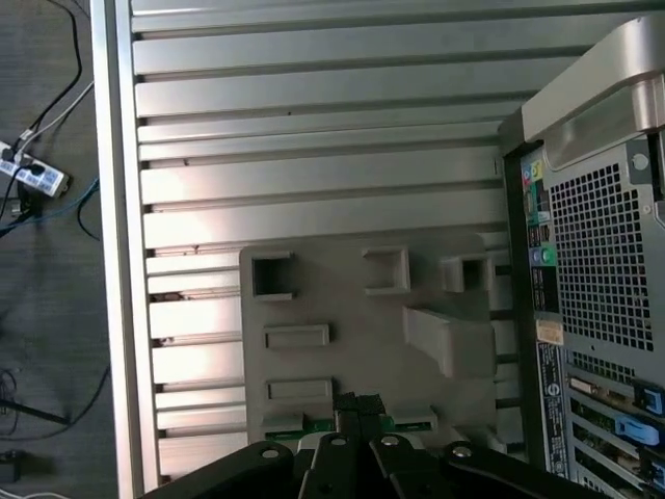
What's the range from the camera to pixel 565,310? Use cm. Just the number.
30.6

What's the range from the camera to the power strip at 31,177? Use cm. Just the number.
114.2

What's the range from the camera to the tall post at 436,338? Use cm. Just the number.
24.1

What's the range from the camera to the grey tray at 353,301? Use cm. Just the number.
35.9

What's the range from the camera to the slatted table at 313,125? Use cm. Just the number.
37.2

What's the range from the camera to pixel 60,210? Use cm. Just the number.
118.1

